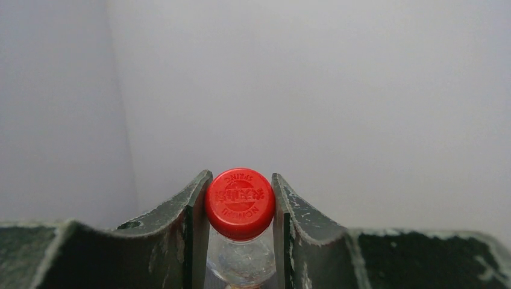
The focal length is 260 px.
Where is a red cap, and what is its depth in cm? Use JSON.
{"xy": [240, 197], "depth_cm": 10.8}
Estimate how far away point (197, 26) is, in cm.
42.9
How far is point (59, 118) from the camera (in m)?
0.362
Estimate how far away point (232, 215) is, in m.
0.104
